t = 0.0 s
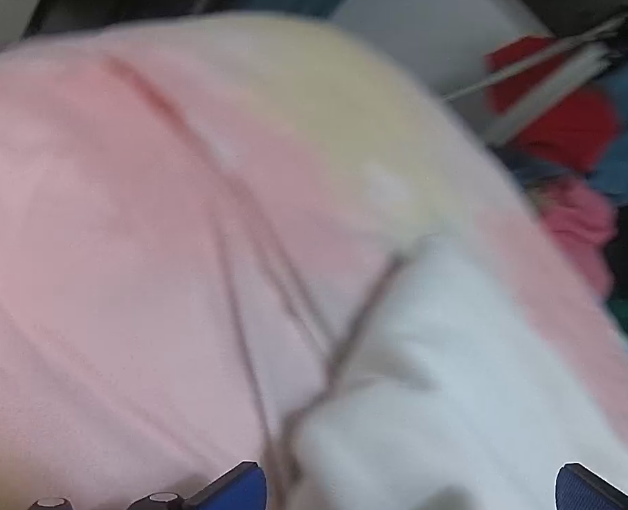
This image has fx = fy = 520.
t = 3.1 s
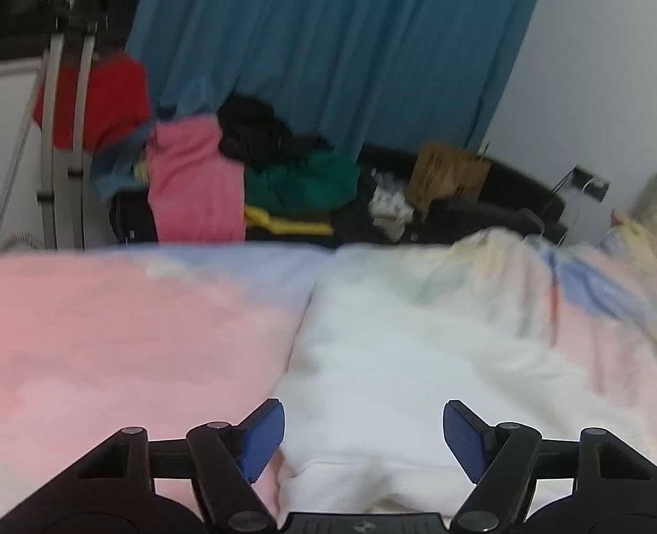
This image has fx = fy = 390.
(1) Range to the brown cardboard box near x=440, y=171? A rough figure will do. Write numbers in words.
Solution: one thousand five hundred fifty-five millimetres
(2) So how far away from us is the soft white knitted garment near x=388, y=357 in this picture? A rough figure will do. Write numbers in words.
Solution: three hundred twenty-eight millimetres
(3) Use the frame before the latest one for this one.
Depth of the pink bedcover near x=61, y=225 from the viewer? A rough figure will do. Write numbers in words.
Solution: two hundred fifteen millimetres
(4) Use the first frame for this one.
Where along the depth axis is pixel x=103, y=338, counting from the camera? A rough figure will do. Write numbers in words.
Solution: one hundred ninety-eight millimetres
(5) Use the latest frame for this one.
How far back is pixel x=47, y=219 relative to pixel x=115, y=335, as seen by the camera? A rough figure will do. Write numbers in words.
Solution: five hundred twenty-two millimetres
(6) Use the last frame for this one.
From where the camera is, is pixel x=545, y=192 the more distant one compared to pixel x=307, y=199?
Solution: yep
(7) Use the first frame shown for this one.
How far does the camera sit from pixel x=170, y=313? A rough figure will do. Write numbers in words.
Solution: two hundred twenty-seven millimetres
